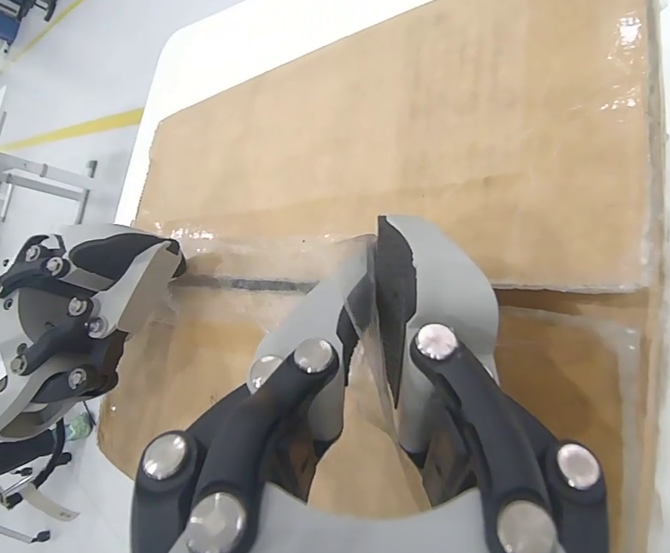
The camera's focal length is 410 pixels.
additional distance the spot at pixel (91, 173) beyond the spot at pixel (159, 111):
1.831 meters
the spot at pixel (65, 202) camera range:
2.687 meters
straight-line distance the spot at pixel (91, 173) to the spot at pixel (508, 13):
2.910 meters
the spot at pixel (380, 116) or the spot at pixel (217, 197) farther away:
the spot at pixel (217, 197)
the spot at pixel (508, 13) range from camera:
0.129 meters
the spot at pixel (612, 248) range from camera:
0.097 meters
